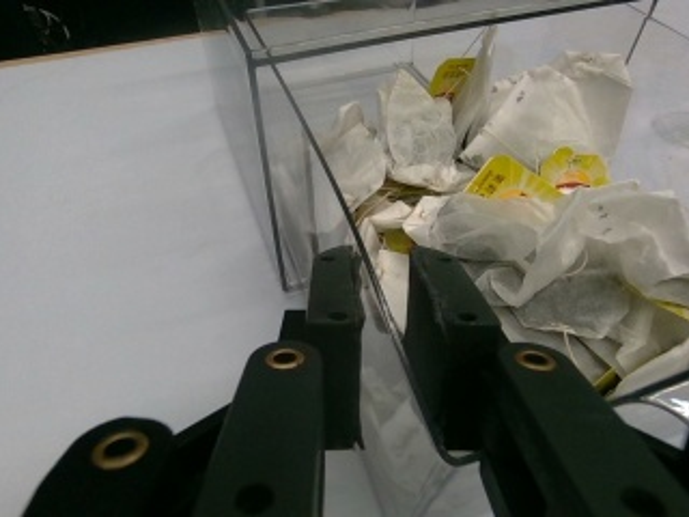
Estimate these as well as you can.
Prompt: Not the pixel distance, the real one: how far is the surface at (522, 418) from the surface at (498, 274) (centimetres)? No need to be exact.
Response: 7 cm

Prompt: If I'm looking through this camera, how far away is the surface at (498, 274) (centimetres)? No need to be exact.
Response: 13 cm

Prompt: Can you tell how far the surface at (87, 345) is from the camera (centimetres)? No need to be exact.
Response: 20 cm

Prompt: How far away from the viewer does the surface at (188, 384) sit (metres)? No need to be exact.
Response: 0.19 m

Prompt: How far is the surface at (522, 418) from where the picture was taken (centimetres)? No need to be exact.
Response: 6 cm

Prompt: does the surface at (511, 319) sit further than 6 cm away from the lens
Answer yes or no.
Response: yes

